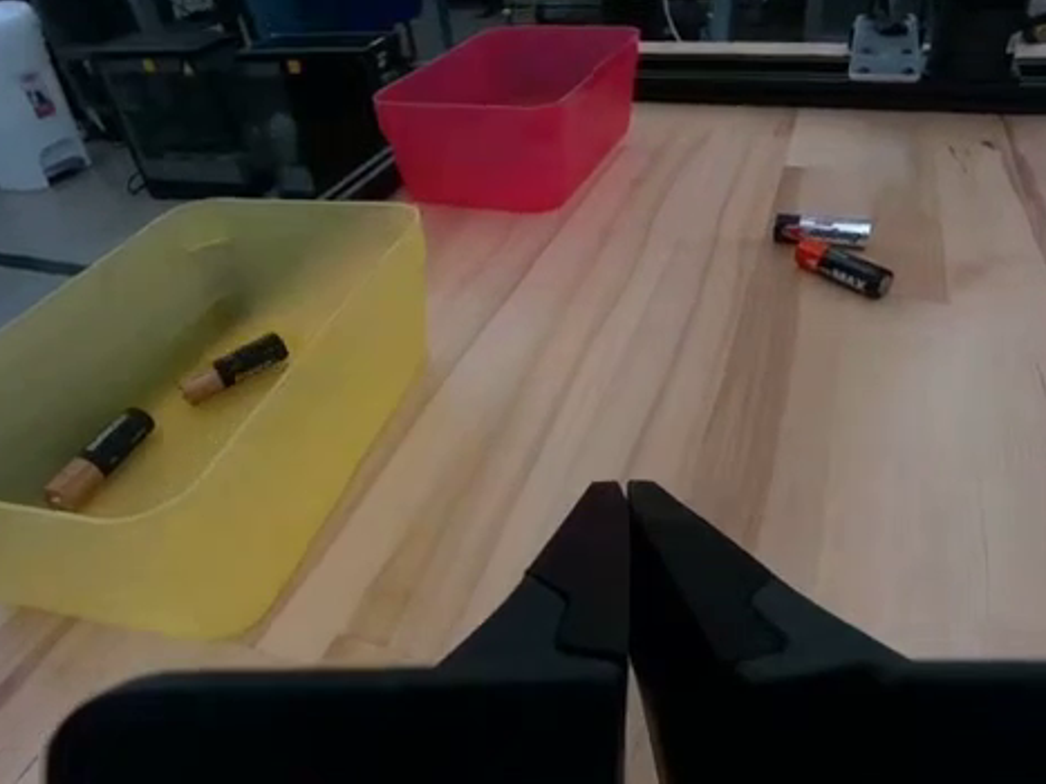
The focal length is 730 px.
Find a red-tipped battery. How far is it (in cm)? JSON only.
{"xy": [829, 260], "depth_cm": 35.8}
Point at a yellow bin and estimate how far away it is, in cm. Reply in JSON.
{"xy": [178, 556], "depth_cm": 20.3}
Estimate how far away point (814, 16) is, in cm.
261.2
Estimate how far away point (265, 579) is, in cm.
23.2
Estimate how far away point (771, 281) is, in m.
0.366
